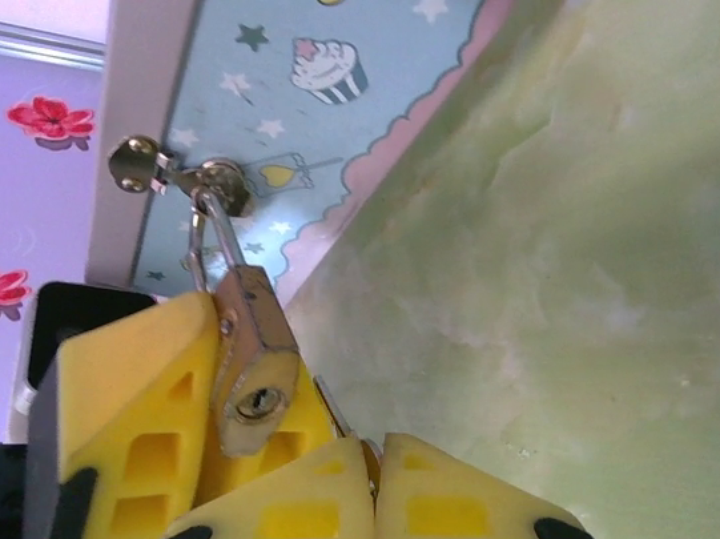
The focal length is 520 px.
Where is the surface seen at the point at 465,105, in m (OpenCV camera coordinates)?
(0.033, -0.052, 0.163)

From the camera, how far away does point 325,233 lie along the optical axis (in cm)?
18.2

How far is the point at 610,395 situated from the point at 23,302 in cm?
79.9

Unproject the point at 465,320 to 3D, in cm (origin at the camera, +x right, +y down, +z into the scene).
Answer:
(3.3, 1.6, 16.2)

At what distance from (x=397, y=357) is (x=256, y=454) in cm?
9.6

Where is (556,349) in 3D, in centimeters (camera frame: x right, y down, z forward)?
(5.0, 2.0, 13.1)

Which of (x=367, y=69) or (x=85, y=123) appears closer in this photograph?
(x=367, y=69)

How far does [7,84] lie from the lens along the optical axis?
0.77 m

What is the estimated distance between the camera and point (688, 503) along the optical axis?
0.10 meters

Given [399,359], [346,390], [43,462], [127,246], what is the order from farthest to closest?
[346,390]
[399,359]
[127,246]
[43,462]

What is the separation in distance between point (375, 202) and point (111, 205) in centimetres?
9.9

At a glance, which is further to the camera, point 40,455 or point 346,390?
point 346,390

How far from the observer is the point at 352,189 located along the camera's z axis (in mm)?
163

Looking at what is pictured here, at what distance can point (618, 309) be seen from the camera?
0.12 metres

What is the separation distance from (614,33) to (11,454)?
18.6 centimetres

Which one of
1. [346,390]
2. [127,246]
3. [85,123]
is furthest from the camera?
[85,123]

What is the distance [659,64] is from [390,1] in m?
0.06

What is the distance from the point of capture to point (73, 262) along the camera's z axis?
761 millimetres

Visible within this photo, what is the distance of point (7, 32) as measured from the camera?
765 millimetres

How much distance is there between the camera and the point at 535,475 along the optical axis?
136 millimetres

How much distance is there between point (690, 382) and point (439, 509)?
2.50 inches

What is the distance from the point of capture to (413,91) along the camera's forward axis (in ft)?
0.43

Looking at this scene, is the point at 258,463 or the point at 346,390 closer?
the point at 258,463
